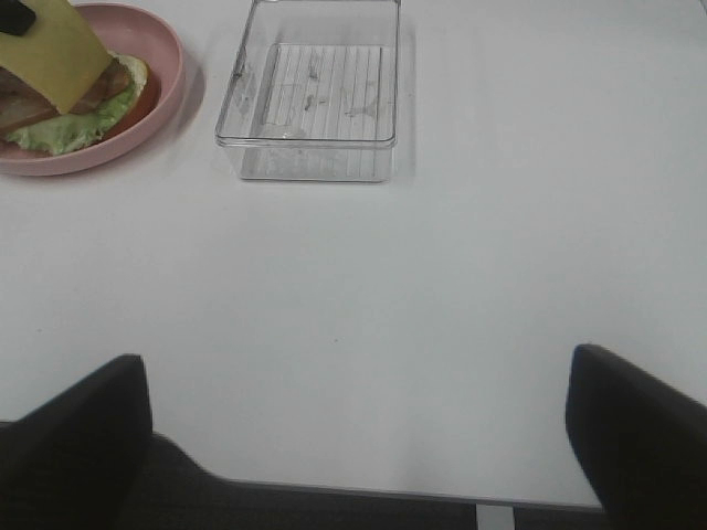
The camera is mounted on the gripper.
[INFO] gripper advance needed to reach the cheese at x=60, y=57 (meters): 0.350
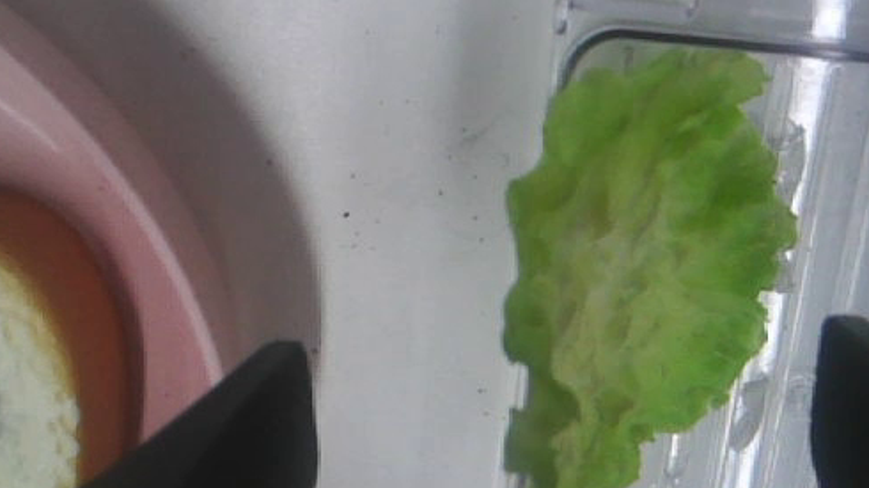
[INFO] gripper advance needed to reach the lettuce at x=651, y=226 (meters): 0.061
